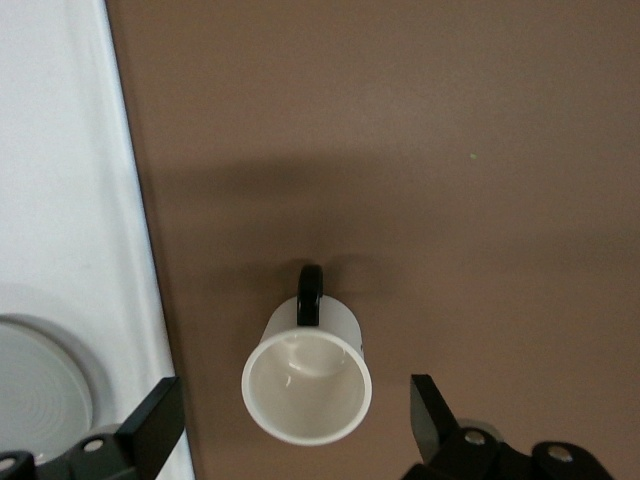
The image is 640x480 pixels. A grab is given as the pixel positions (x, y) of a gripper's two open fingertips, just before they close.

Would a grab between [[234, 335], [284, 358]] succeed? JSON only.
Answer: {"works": true}

